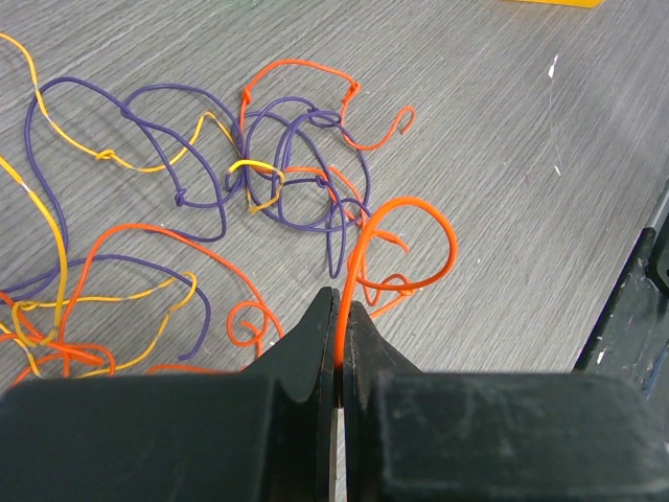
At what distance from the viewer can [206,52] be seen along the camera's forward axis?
24.1cm

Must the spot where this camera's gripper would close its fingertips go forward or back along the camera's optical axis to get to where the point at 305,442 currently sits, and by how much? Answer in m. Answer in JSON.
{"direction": "back", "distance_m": 0.099}

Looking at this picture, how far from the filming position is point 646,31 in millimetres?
424

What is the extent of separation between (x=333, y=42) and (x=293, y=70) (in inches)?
1.42

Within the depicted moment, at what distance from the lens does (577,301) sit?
321 mm

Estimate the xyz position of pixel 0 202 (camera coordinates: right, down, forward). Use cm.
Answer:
(-14.0, -2.0, 19.3)

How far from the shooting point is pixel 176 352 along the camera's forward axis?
0.687 feet

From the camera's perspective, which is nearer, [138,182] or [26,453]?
[26,453]

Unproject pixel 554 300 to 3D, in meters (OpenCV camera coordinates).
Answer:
(0.156, 0.035, 0.312)

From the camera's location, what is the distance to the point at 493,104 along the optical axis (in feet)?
1.054

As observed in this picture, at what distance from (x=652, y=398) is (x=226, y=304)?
326 mm

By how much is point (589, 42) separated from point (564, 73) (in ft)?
0.174

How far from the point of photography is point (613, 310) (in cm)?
33.5

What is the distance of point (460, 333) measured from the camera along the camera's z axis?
0.901ft

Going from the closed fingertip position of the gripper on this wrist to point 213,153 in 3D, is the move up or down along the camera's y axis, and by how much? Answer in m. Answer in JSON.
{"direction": "up", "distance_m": 0.069}

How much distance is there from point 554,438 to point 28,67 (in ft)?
0.824

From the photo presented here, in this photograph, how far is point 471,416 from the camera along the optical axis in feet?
0.106

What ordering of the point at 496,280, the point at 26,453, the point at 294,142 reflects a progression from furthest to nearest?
the point at 496,280, the point at 294,142, the point at 26,453

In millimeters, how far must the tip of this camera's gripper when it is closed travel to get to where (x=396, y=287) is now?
102

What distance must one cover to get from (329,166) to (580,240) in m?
0.207

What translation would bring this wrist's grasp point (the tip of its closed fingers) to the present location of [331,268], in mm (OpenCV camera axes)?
(-3, -9, 98)

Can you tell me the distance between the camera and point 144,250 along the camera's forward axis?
0.212 m

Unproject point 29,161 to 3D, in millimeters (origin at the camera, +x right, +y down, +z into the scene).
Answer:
(-132, -39, 200)

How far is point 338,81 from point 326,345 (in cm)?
21.2

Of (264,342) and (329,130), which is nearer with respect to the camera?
(264,342)

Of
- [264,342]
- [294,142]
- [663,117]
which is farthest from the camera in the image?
[663,117]
